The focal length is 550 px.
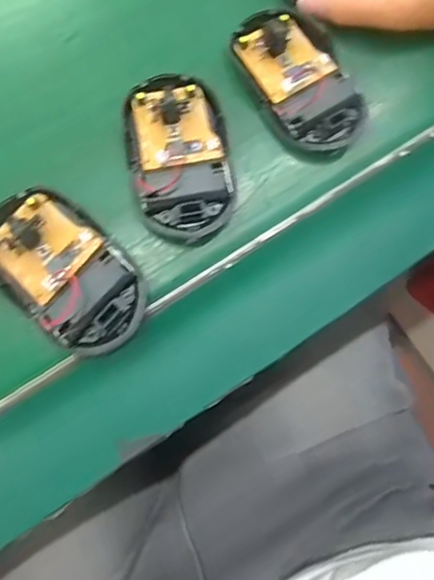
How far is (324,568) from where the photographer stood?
426 millimetres

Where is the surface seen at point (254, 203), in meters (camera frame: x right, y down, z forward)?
(0.021, -0.053, 0.312)

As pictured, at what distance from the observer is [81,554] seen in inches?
16.77

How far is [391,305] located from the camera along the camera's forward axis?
3.677ft

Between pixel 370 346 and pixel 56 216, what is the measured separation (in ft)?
1.082

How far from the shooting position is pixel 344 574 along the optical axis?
0.423 m

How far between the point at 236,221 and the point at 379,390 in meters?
0.260

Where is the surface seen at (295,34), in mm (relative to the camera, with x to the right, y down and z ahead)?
(48, -157, 315)

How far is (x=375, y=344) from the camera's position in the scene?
530 mm

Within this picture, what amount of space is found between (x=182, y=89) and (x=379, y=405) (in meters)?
0.319

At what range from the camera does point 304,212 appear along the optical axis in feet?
1.047

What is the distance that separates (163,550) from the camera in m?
0.446

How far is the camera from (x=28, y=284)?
0.947 feet

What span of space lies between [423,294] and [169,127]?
35.99 inches

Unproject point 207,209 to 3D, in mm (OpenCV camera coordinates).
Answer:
(-6, -47, 300)

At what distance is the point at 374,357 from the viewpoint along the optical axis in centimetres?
52.2
